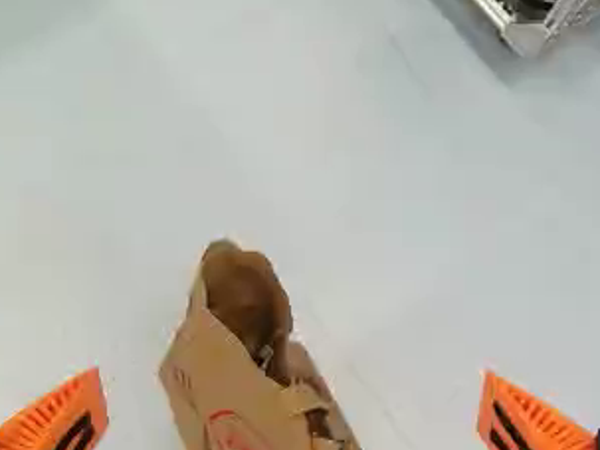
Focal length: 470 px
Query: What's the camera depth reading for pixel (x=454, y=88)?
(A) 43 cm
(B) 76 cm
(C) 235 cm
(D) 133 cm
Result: (B) 76 cm
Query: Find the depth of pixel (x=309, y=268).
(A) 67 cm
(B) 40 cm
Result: (A) 67 cm
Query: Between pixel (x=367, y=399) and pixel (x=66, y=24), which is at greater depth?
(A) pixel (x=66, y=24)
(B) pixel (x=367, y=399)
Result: (A) pixel (x=66, y=24)
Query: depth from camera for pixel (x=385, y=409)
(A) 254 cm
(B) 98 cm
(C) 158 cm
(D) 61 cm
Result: (D) 61 cm
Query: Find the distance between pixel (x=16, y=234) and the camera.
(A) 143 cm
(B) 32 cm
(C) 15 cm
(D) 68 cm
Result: (D) 68 cm
